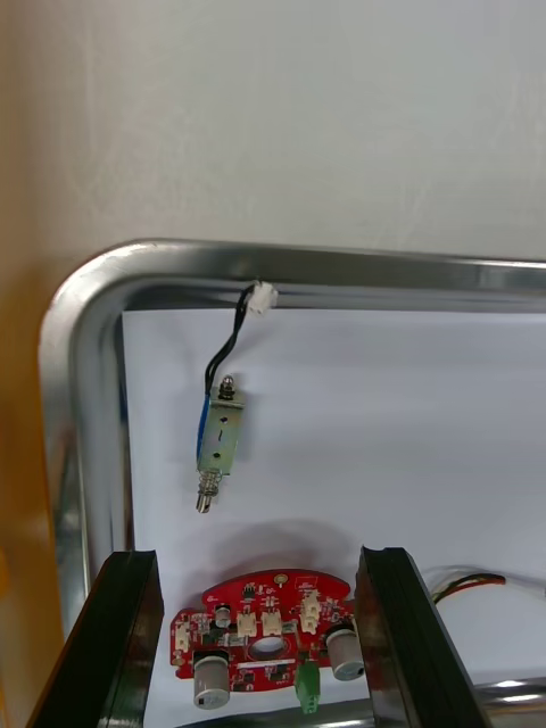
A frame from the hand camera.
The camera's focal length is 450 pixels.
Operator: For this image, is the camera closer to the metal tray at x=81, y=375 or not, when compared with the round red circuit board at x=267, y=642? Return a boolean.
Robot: true
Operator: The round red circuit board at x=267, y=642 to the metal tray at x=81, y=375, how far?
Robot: It's about 16.1 cm.
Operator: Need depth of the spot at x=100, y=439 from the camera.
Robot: The depth is 16.1 cm.
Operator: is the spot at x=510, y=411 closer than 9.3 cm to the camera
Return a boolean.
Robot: false
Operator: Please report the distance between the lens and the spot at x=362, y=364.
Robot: Around 18.3 cm.
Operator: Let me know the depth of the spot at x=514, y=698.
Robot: Approximately 24.5 cm.
